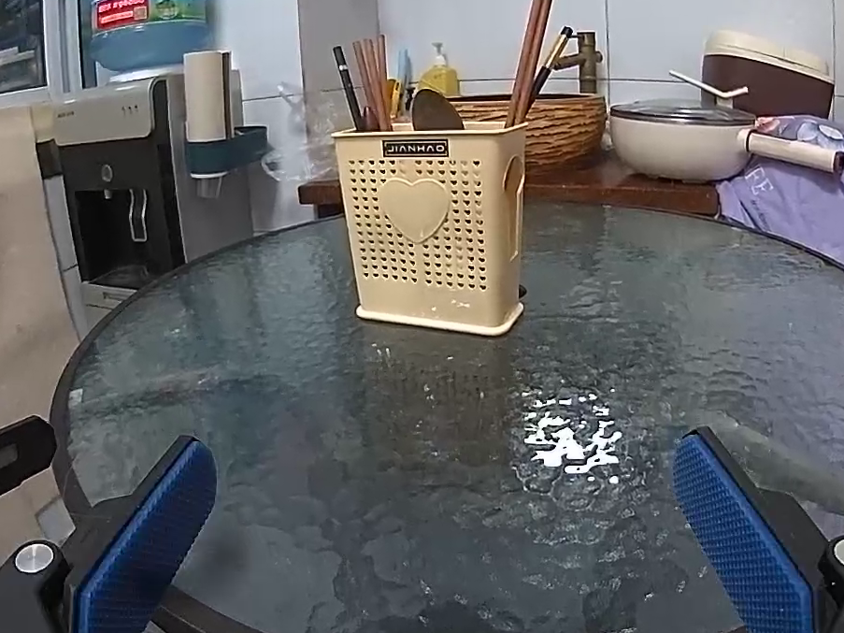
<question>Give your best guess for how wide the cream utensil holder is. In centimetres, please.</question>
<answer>13.6 cm</answer>
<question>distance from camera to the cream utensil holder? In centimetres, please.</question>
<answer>41.6 cm</answer>
